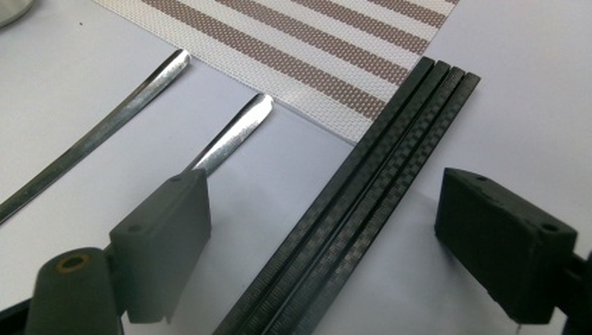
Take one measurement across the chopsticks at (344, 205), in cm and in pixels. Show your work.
True size ≈ 2.3 cm
Edges: (323, 189), (379, 231)
Size in pixels = √((379 − 323)² + (231 − 189)²) = 70 px
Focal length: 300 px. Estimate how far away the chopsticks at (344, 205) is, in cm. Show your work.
Distance from the camera = focal length × true size ÷ size in pixels = 300 × 2.3 ÷ 70 = 9.9 cm
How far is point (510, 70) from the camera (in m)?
0.134
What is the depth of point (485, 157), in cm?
11.4
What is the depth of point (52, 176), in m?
0.113
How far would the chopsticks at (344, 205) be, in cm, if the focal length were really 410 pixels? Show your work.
Distance from the camera = focal length × true size ÷ size in pixels = 410 × 2.3 ÷ 70 = 13.5 cm
